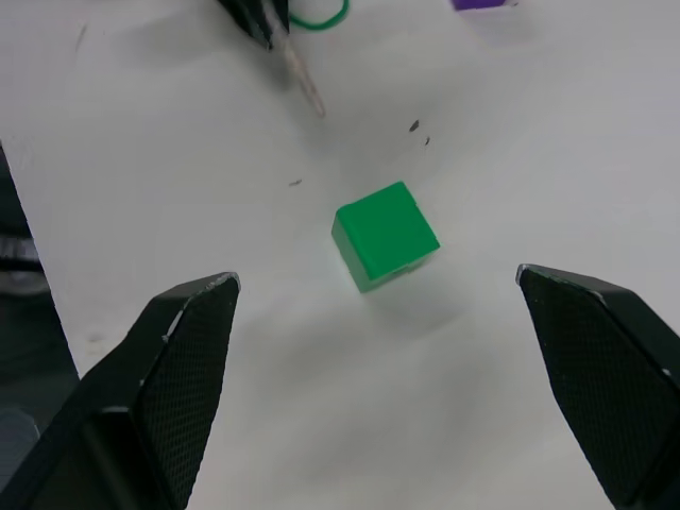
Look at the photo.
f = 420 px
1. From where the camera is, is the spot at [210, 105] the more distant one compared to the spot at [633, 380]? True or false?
True
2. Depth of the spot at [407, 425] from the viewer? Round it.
6 inches
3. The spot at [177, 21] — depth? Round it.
8 inches
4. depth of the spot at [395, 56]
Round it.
8 inches
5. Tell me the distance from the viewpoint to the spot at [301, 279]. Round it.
7 inches
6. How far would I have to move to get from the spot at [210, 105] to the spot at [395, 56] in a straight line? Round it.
4 inches
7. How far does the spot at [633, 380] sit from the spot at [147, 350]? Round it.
3 inches
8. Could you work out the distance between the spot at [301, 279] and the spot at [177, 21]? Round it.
5 inches
